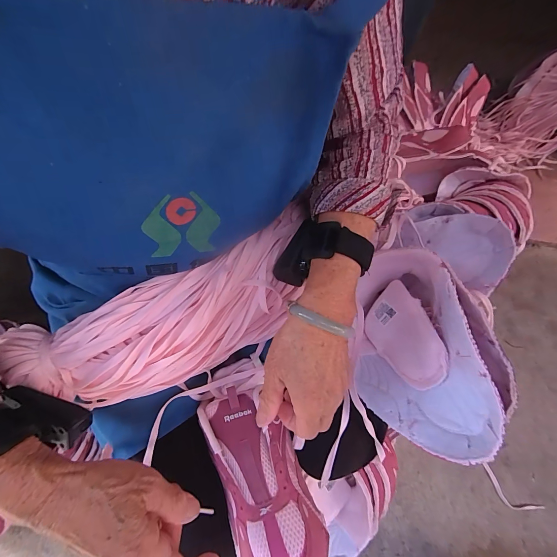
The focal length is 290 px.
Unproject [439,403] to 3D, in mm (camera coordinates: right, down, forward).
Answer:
(156, 122, 289)

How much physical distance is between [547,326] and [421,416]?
2.502 ft

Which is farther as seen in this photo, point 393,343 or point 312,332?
point 393,343

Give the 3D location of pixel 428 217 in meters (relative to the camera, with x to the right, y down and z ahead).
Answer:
(0.198, -0.081, 0.406)

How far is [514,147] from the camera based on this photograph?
983mm

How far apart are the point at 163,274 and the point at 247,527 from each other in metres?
0.261

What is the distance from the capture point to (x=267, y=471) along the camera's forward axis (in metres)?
0.287

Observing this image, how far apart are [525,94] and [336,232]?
1.188m

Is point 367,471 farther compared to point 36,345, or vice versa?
point 367,471

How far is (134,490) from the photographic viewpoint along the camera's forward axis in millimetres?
204

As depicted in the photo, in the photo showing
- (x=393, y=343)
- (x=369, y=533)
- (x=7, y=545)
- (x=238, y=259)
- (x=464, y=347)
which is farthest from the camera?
(x=7, y=545)

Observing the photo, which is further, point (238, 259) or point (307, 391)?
point (238, 259)

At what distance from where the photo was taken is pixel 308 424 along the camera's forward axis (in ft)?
0.810

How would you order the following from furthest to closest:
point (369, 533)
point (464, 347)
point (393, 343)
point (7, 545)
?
point (7, 545)
point (369, 533)
point (393, 343)
point (464, 347)

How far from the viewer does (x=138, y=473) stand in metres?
0.214

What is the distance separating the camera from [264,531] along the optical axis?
0.266m

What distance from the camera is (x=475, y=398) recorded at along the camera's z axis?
0.837ft

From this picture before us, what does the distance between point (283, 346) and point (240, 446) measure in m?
0.131

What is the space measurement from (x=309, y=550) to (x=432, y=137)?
1.985 feet

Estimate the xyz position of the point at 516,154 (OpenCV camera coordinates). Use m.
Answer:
(0.756, -0.393, 0.987)

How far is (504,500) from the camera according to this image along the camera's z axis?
61.9 centimetres

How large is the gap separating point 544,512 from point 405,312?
652mm

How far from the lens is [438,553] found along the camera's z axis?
577mm
